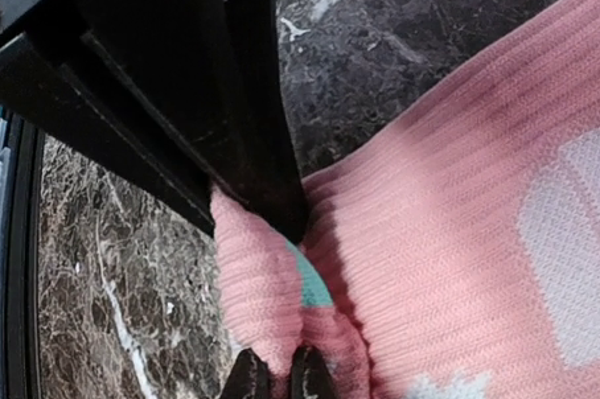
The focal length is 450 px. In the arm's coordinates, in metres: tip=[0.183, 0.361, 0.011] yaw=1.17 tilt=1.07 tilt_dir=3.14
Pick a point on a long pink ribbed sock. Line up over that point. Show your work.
Long pink ribbed sock: pixel (500, 284)
Spot straight below the gripper: (310, 368)
Offset right in the picture ≈ 0.050 m
Offset up in the picture ≈ 0.013 m
Picture right, in the arm's axes = (cos(yaw), sin(yaw)) = (cos(1.17), sin(1.17)) = (0.390, 0.921)
Picture up, in the arm's axes = (-sin(yaw), cos(yaw)) = (-0.921, 0.390)
Move = offset right × picture right + offset up × picture up = 0.050 × (0.390, 0.921) + 0.013 × (-0.921, 0.390) = (0.008, 0.051) m
New position = tip + move = (0.183, 0.361) + (0.008, 0.051) = (0.191, 0.412) m
Length of the move = √(0.008² + 0.051²) = 0.052 m
Lined up before moving (within 0.02 m)? 0.052 ≥ 0.02, so no
